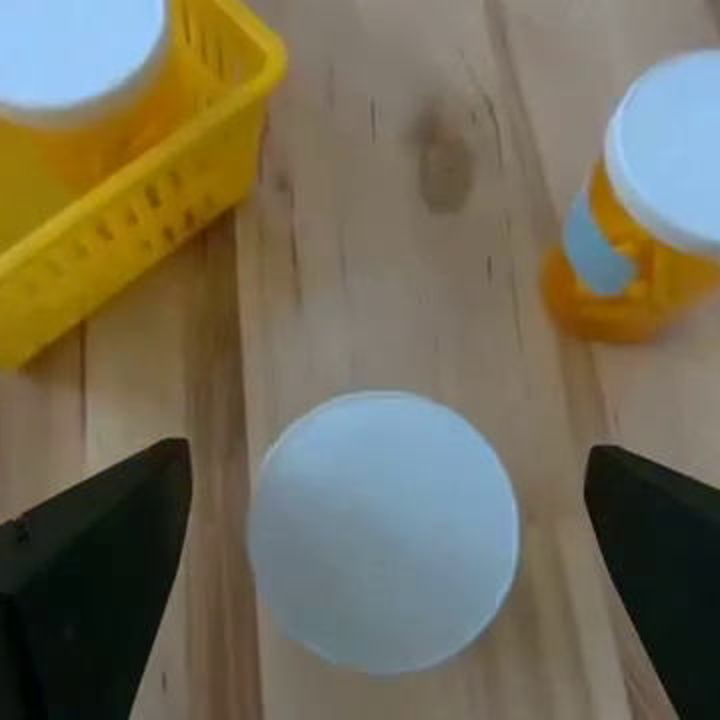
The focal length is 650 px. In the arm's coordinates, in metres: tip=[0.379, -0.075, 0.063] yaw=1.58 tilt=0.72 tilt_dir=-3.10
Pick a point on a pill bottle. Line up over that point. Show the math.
Pill bottle: pixel (383, 525)
Spot straight below the gripper: (400, 478)
Offset right in the picture ≈ -0.003 m
Offset up in the picture ≈ -0.007 m
Picture right, in the arm's axes = (cos(yaw), sin(yaw)) = (cos(1.58), sin(1.58)) = (-0.009, 1.000)
Picture up, in the arm's axes = (-sin(yaw), cos(yaw)) = (-1.000, -0.009)
Move = offset right × picture right + offset up × picture up = -0.003 × (-0.009, 1.000) + (-0.007) × (-1.000, -0.009) = (0.007, -0.003) m
Goal = tip + move = (0.379, -0.075) + (0.007, -0.003) = (0.386, -0.078) m
Distance to move = √(0.007² + (-0.003)²) = 0.008 m
Already lined up (within 0.02 m)? 0.008 < 0.02, so yes
